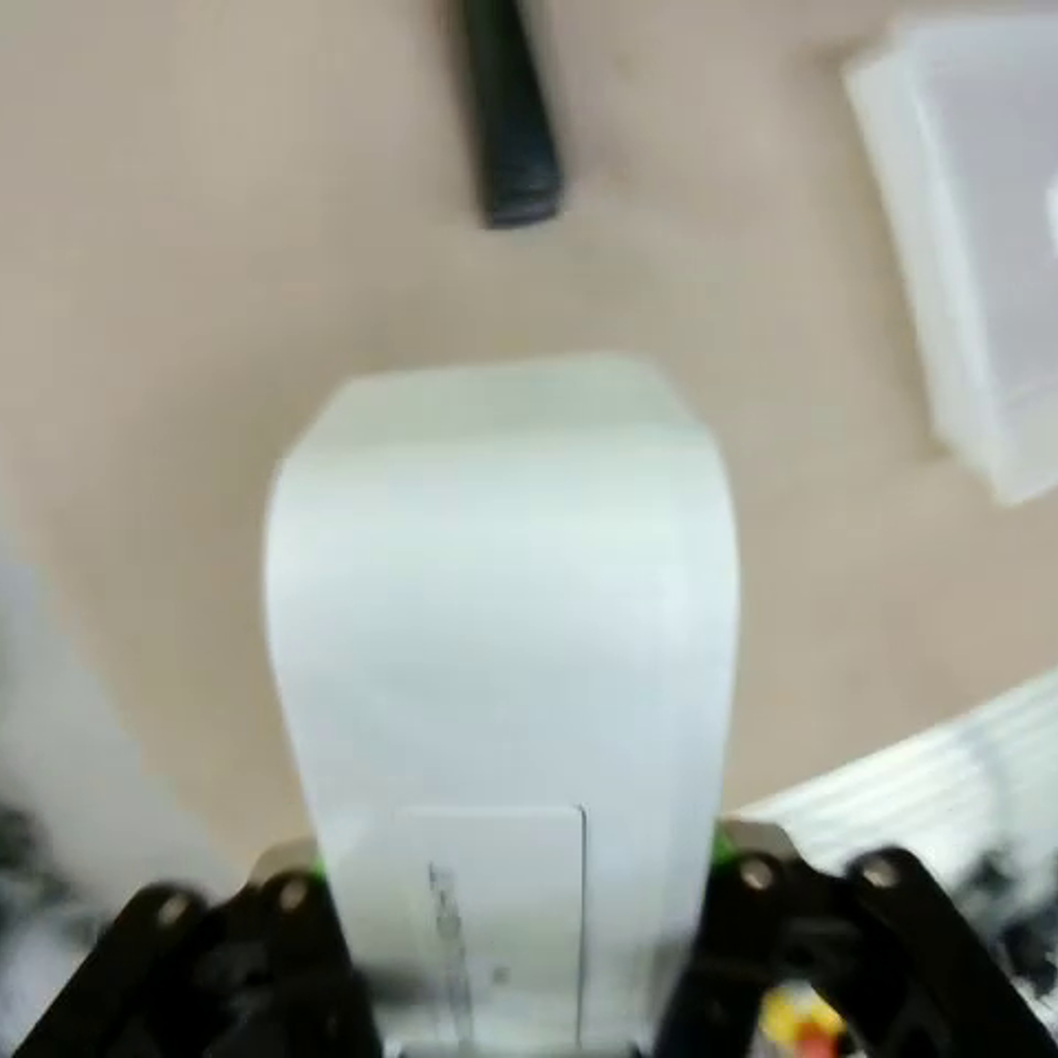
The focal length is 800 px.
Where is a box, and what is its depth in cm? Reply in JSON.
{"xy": [503, 640], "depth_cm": 8.4}
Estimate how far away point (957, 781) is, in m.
0.62
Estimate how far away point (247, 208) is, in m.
0.33
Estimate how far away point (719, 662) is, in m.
0.08
